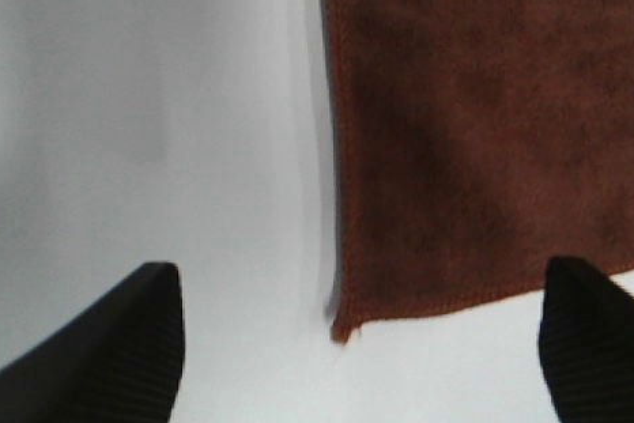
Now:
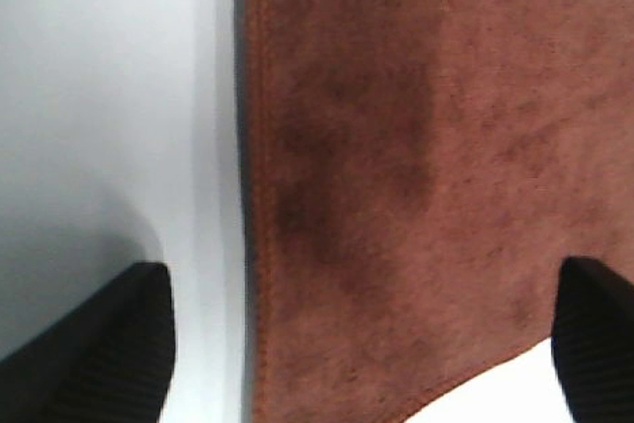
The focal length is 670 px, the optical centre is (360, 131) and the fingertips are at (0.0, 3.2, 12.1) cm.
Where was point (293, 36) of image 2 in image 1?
out of view
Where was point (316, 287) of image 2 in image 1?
[392, 154]
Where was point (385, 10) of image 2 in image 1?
out of view
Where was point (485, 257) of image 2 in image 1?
[561, 165]
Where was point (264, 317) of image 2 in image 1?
[347, 173]
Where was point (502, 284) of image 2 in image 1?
[584, 196]
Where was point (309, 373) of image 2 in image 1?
[391, 231]
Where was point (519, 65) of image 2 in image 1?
out of view
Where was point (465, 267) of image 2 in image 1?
[540, 169]
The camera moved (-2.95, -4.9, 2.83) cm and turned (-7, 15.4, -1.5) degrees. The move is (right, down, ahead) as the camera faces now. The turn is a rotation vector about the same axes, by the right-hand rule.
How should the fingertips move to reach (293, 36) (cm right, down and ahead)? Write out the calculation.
In image 1: out of view, so can't triangulate
Estimated depth: about 12.7 cm
Right of the camera = (x - centre x) * depth / focal length = (293 - 360) * 12.7 / 670 = -1.3 cm
Down from the camera = (y - centre y) * depth / focal length = (36 - 131) * 12.7 / 670 = -1.8 cm
From the fingertips = (right, down, depth) - fingertips = (-1.3, -1.8, 12.7) - (0.0, 3.2, 12.1) = (-1.3, -5.0, 0.6) cm
Between the fingers? no
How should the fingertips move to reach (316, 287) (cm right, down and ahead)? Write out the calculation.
In image 1: (392, 154)
Lens distortion: small
Without the rotation = (392, 154) rotated by (7, -15.4, 1.5) degrees = (209, 69)
Parallax in y = 69 - 287 = -218 px
Pixels from centre = 69 - 131 = -62 px
Depth = (focal length * move down - pixels from centre * move ahead) / parallax = (670 * (-4.9) - (-62) * 2.83) / (-218) = (-3283 - (-175.46)) / (-218) = -3107.54 / (-218) = 14.3 cm
Right of the camera = (x - centre x) * depth / focal length = (316 - 360) * 14.3 / 670 = -0.9 cm
Down from the camera = (y - centre y) * depth / focal length = (287 - 131) * 14.3 / 670 = 3.3 cm
From the fingertips = (right, down, depth) - fingertips = (-0.9, 3.3, 14.3) - (0.0, 3.2, 12.1) = (-0.9, 0.1, 2.2) cm
Between the fingers? no
